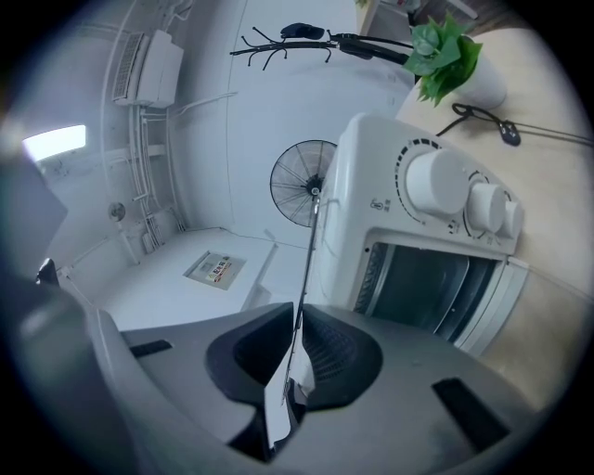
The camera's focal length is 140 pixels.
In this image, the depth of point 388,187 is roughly 0.071 m.
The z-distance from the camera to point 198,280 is 1.197 m.
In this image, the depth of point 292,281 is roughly 1.375 m.
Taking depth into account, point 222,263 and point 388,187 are 1.708 m apart.
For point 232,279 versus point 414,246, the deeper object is point 232,279.
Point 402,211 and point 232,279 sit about 1.456 m from each other.
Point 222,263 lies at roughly 1.469 m from the camera.
